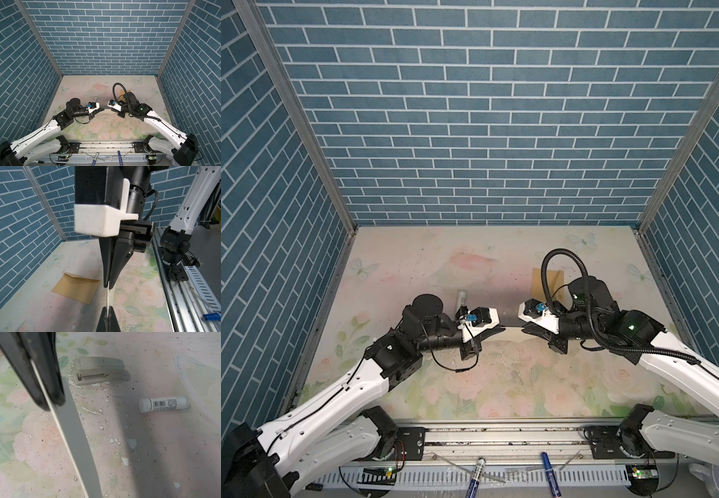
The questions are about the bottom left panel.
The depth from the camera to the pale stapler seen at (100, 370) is 0.367 meters.
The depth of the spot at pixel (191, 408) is 0.403 meters.
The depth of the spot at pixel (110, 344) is 0.454 meters.
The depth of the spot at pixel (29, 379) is 0.067 meters.
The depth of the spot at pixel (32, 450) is 0.310 meters.
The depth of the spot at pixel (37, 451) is 0.311 meters.
